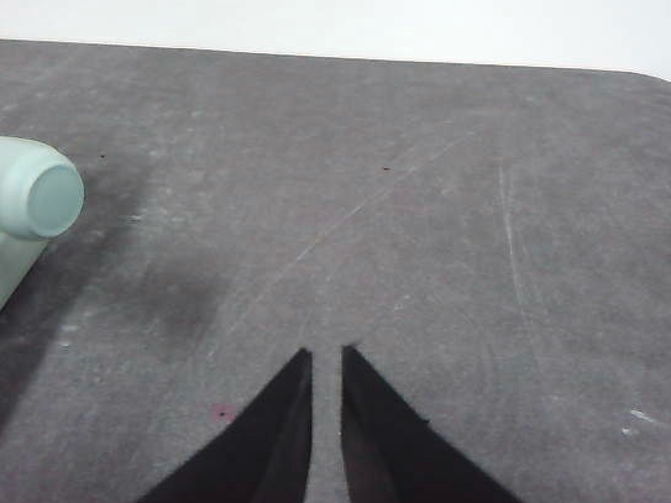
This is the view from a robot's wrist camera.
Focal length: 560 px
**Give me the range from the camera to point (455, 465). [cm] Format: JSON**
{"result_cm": 7.7}

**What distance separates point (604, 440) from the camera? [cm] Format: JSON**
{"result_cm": 25.5}

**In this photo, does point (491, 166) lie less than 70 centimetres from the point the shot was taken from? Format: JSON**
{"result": true}

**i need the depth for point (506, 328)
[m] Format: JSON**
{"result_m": 0.309}

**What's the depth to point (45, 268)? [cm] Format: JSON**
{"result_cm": 32.0}

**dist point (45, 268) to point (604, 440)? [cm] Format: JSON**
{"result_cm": 30.4}

